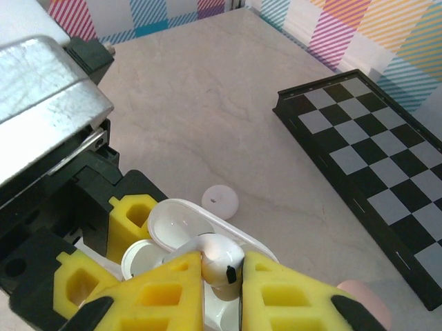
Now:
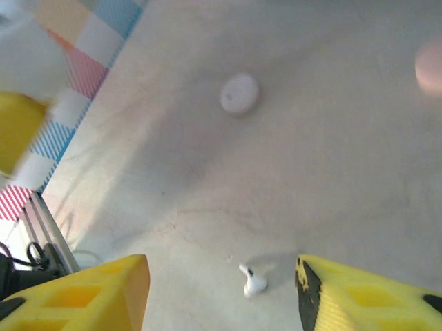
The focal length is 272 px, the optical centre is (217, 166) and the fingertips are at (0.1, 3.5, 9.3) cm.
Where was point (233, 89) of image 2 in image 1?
[219, 194]
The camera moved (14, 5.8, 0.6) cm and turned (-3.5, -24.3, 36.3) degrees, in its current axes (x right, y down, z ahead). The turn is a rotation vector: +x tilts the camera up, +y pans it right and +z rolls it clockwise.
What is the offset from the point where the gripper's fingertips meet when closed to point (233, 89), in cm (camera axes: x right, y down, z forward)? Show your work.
In image 1: (219, 194)
Lens distortion: small
Without the rotation = (219, 194) rotated by (3.5, 24.3, -36.3) degrees = (347, 135)
Parallax in x = 347 - 233 = 114 px
Pixels from centre = 347 - 217 = 130 px
Depth = (focal length × move right - pixels from centre × move ahead) / parallax = (272 × 14 - 130 × 0.6) / 114 = (3808 - 78) / 114 = 3730 / 114 = 32.7 cm
Right of the camera = (x - centre x) × depth / focal length = (233 - 217) × 32.7 / 272 = 1.9 cm
Down from the camera = (y - centre y) × depth / focal length = (89 - 166) × 32.7 / 272 = -9.3 cm
From the fingertips = (right, down, depth) - fingertips = (1.9, -9.3, 32.7) - (0.1, 3.5, 9.3) = (1.8, -12.8, 23.4) cm
Between the fingers? no
